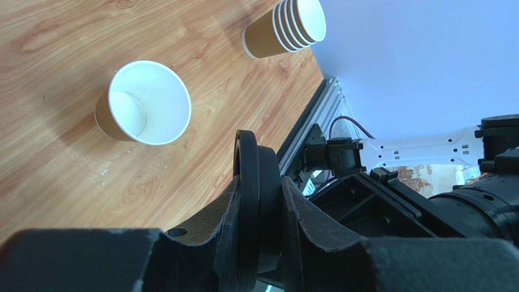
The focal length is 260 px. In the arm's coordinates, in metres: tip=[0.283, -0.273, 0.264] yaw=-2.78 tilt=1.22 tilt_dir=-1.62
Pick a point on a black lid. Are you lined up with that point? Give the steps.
Black lid: pixel (259, 207)
Spot straight below the gripper: (109, 186)
Offset right in the image ≈ -0.023 m (measured in the arm's xy plane; from this camera angle, the point appears right of the landing spot)
Offset up in the image ≈ -0.013 m
Image right, in the arm's axes = (cos(yaw), sin(yaw)) = (cos(-2.78), sin(-2.78)) = (-0.935, -0.354)
Image up, in the arm's axes = (-sin(yaw), cos(yaw)) = (0.354, -0.935)
Move = offset right × image right + offset up × image up = -0.023 × (-0.935, -0.354) + (-0.013) × (0.354, -0.935) = (0.017, 0.020) m
Goal = tip + move = (0.283, -0.273) + (0.017, 0.020) = (0.300, -0.253) m
Length of the move = √(0.017² + 0.020²) = 0.026 m
Lined up (within 0.02 m)? 0.026 ≥ 0.02, so no
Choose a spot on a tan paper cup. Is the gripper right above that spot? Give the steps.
Tan paper cup: pixel (143, 103)
Spot straight below the gripper: (109, 186)
Offset right in the image ≈ 0.025 m
Offset up in the image ≈ 0.108 m
Image right, in the arm's axes = (cos(yaw), sin(yaw)) = (cos(-2.78), sin(-2.78)) = (-0.935, -0.354)
Image up, in the arm's axes = (-sin(yaw), cos(yaw)) = (0.354, -0.935)
Move = offset right × image right + offset up × image up = 0.025 × (-0.935, -0.354) + 0.108 × (0.354, -0.935) = (0.015, -0.110) m
Goal = tip + move = (0.283, -0.273) + (0.015, -0.110) = (0.298, -0.383) m
Length of the move = √(0.015² + (-0.110)²) = 0.111 m
Lined up (within 0.02 m)? 0.111 ≥ 0.02, so no
